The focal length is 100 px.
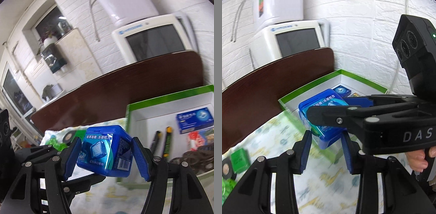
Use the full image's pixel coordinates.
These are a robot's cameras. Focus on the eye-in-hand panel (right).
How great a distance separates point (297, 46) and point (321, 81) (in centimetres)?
14.8

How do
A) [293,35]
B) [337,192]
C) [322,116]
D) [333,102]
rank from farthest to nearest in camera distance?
[293,35] → [337,192] → [333,102] → [322,116]

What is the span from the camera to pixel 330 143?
0.11 metres

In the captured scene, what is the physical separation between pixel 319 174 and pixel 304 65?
0.945 ft

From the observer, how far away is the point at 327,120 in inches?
3.22

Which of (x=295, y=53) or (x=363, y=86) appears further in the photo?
(x=363, y=86)

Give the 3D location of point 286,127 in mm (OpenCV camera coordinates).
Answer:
(-120, 60, 267)

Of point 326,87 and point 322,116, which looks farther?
point 326,87

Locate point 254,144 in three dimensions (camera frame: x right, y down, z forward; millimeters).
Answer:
(-212, 106, 216)

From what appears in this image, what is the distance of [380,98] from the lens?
4.84 inches

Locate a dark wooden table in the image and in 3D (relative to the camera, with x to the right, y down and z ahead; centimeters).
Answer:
[261, 92], at (-16.8, -3.8, 21.0)

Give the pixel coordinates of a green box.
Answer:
[240, 159]

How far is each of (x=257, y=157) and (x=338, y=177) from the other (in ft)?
0.69

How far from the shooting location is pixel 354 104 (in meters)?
0.14

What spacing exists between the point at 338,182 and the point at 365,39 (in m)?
0.40

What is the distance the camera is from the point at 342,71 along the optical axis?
392mm

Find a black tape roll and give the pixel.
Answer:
[226, 168]

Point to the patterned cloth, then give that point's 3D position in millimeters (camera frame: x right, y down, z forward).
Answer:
(324, 184), at (-9, 158, 162)

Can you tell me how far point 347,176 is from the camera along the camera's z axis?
0.566 ft

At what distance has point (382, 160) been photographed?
0.222ft

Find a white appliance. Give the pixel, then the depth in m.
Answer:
(294,39), 0.254 m

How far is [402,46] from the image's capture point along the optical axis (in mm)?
77
